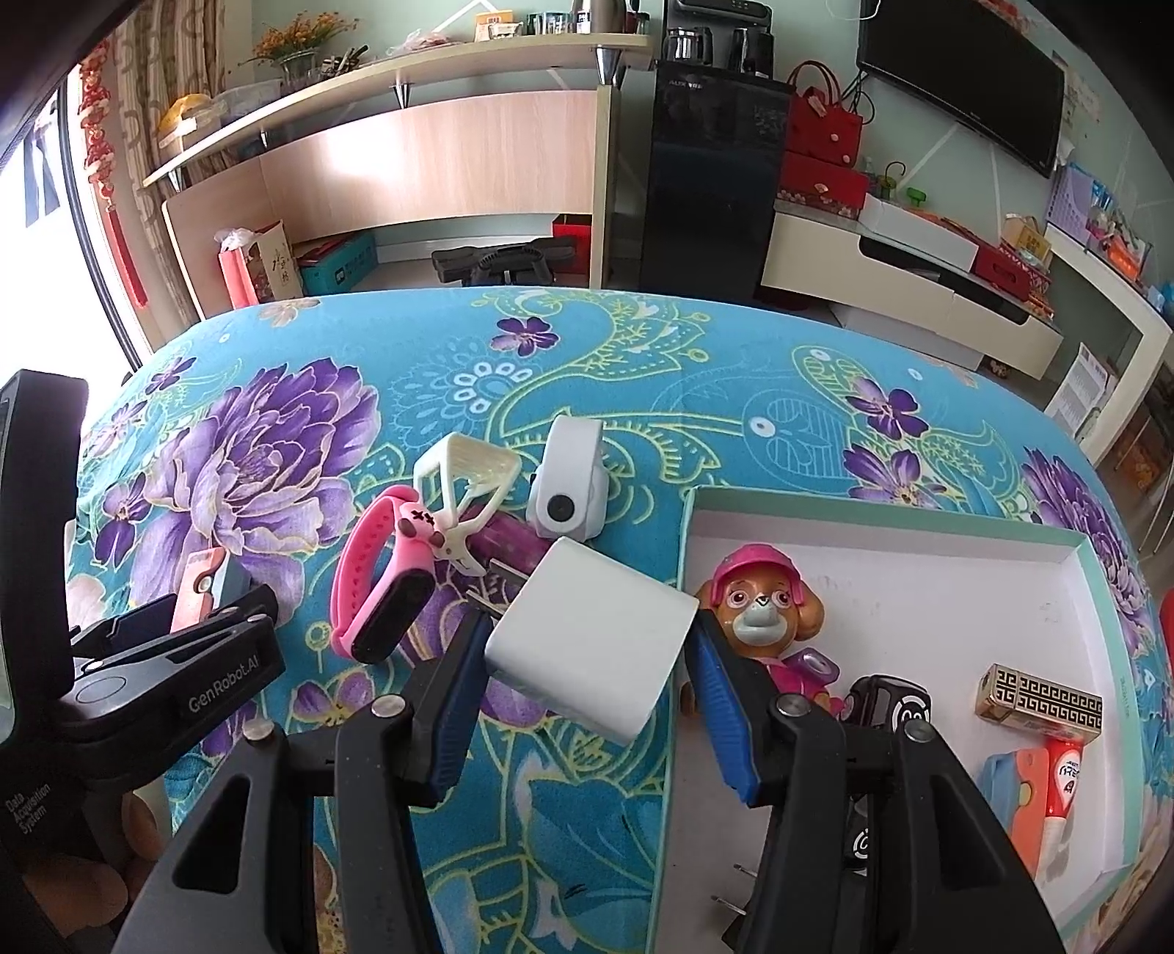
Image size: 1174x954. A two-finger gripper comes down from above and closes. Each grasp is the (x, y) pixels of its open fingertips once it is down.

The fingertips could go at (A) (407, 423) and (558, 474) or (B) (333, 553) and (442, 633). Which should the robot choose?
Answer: B

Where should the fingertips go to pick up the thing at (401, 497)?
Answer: [[387, 475], [442, 636]]

